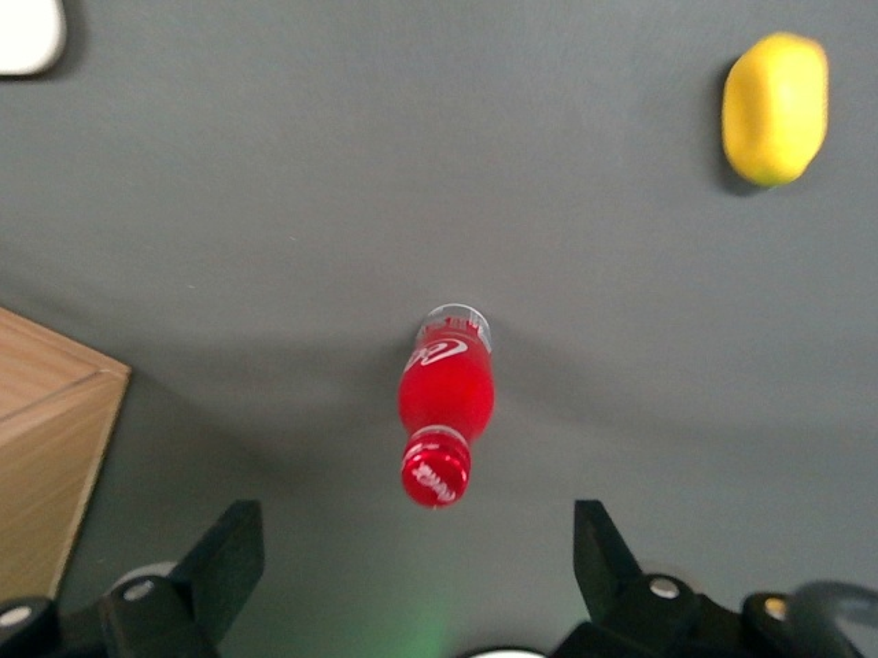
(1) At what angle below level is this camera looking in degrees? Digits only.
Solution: 73
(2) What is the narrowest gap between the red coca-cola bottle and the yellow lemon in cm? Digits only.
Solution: 18.3
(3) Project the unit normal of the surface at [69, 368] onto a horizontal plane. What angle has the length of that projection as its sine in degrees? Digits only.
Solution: 90
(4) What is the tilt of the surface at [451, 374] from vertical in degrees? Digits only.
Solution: 19
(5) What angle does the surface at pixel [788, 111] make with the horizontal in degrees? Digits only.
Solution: 8
